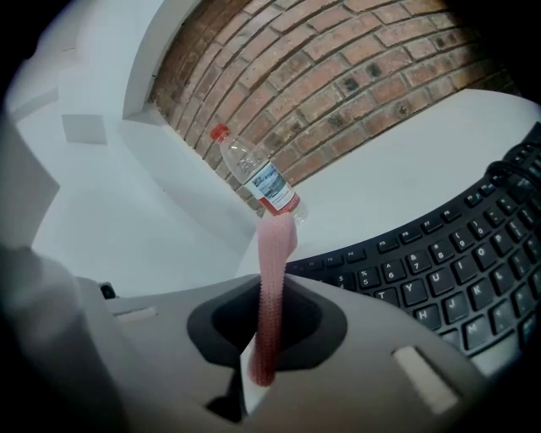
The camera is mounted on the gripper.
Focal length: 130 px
nearer to lens (the point at (168, 254) / the point at (363, 168)) = point at (363, 168)
measured depth of the point at (348, 220) (meters) = 0.167
sensor-to-point at (270, 318) distance (meters) = 0.074
more remote of the point at (178, 154) and the point at (159, 272) = point at (178, 154)
measured depth of the point at (327, 228) (meters) = 0.187
